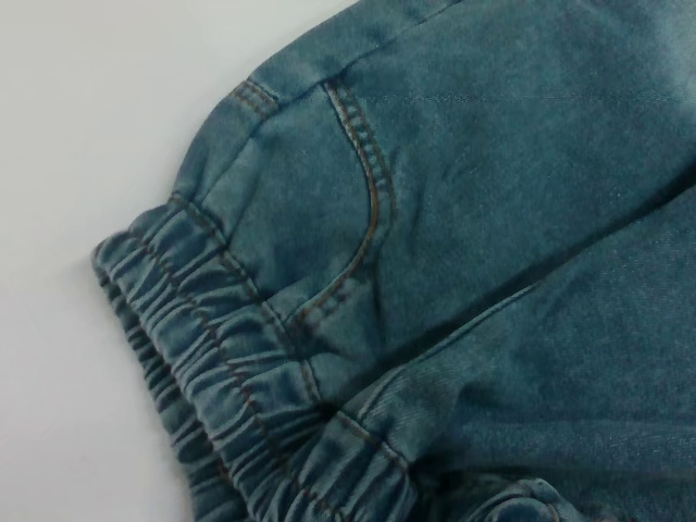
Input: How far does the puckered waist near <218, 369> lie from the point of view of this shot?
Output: 0.235 metres
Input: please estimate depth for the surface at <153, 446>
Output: 0.243 metres
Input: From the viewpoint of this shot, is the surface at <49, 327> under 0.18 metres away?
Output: No
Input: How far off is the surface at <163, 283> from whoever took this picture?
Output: 0.249 metres
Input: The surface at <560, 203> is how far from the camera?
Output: 0.269 metres
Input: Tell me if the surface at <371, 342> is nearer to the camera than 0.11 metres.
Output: No
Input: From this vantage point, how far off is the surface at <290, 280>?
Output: 0.254 metres
